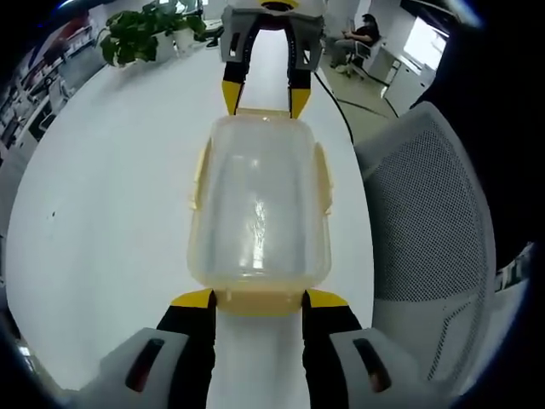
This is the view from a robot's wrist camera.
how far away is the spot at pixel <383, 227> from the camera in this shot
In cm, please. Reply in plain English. Seen from the camera, the spot at pixel <383, 227> lies at a depth of 24.4 centimeters.
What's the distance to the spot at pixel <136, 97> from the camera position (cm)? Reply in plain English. Looking through the camera, the spot at pixel <136, 97> is about 30.3 centimeters away.
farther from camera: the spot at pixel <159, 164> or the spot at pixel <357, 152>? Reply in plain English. Depth comparison of the spot at pixel <159, 164> and the spot at pixel <357, 152>: the farther is the spot at pixel <357, 152>.
